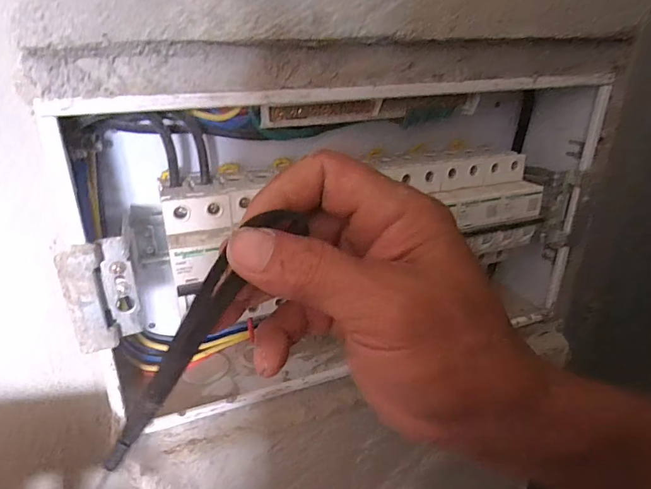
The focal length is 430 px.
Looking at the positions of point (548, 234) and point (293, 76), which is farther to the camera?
point (548, 234)

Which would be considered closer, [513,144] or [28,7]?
[28,7]

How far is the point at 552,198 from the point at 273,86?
0.235 metres

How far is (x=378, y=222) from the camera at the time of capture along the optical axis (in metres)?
0.171

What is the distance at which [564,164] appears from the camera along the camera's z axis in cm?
33.9

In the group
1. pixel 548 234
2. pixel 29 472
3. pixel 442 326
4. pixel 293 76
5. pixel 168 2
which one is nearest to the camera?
pixel 442 326

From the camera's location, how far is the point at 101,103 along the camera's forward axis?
183 mm

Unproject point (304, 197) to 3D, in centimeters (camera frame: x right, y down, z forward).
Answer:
(-0.8, -1.9, 17.4)

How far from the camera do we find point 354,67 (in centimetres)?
22.4

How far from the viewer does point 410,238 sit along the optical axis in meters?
0.163

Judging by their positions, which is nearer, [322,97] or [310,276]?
[310,276]

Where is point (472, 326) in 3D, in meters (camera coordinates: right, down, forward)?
(0.050, 0.028, 0.149)

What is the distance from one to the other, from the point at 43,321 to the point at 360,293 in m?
0.196

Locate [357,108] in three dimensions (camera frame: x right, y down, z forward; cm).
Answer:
(1.9, -7.7, 24.8)

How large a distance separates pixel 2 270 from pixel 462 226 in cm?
27.2

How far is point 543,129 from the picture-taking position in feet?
1.146

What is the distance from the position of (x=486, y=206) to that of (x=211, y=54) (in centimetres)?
19.8

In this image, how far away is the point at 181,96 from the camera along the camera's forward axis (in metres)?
0.195

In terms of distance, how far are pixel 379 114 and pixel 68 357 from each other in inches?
9.15

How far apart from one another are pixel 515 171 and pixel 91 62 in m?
0.276

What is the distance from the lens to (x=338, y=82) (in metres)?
0.225

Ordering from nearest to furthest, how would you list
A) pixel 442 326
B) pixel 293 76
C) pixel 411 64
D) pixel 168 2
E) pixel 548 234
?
pixel 442 326, pixel 168 2, pixel 293 76, pixel 411 64, pixel 548 234

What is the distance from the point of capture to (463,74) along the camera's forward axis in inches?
9.82
